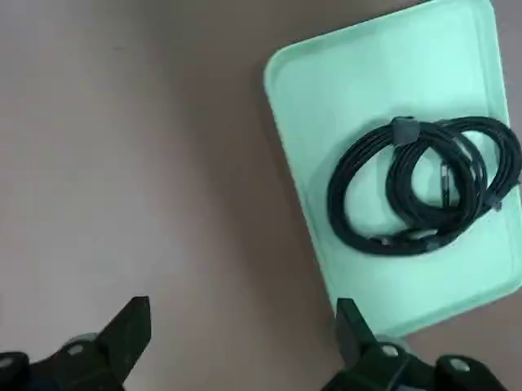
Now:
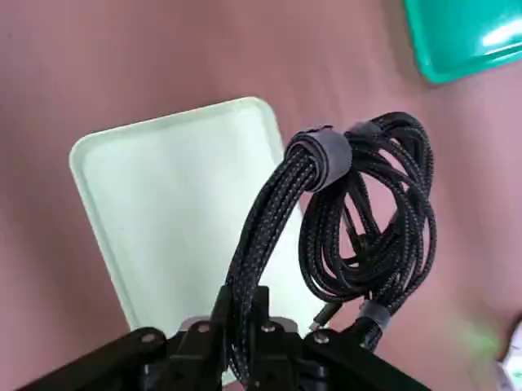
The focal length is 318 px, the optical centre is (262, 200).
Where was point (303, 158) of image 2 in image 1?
moved
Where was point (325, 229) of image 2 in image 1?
moved
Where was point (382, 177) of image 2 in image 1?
moved
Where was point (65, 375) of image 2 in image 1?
on the gripper
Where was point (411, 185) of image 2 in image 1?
moved
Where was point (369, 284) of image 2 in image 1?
moved
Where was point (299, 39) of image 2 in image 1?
out of view
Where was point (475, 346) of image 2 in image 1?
out of view
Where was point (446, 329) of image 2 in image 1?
out of view
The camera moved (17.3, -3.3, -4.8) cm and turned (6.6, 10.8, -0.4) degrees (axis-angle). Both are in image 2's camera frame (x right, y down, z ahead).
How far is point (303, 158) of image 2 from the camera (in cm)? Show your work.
Match in image 1: it moved, so can't triangulate
Depth by eye ≈ 13.6 cm
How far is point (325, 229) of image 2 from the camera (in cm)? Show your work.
Match in image 1: it moved, so can't triangulate
Depth by eye ≈ 16.2 cm
